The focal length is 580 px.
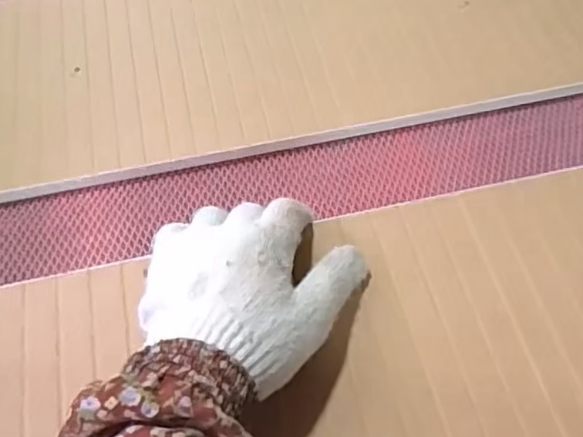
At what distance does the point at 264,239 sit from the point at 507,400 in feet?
0.522

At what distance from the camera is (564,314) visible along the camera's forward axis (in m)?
0.350

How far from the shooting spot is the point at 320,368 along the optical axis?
1.089 feet

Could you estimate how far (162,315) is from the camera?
0.968ft

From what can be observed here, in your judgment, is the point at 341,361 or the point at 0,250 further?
the point at 0,250

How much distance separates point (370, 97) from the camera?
1.568ft

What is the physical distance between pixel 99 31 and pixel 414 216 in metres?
0.329

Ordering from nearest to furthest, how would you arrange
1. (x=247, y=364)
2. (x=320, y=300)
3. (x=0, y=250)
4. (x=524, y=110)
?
(x=247, y=364), (x=320, y=300), (x=0, y=250), (x=524, y=110)

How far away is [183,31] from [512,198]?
0.313 meters

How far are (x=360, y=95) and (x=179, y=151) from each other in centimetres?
15.7

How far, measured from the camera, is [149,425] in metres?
0.242

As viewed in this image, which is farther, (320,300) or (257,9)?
(257,9)

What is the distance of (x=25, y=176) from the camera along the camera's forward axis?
17.40 inches

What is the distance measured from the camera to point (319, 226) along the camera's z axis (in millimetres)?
374

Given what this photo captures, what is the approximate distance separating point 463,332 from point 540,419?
0.188 ft

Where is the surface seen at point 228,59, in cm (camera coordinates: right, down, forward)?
(-5.5, -13.9, 49.2)

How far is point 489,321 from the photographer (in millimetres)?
344

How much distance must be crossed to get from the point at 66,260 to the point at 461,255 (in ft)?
0.923

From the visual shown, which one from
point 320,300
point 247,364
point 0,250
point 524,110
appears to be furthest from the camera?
point 524,110

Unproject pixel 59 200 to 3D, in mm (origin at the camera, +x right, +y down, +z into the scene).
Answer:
(-181, -14, 445)

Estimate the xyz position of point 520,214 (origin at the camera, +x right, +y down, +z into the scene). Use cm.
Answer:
(14.9, -0.3, 38.1)

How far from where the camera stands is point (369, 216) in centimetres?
37.5

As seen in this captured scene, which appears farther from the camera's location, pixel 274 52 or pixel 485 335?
pixel 274 52
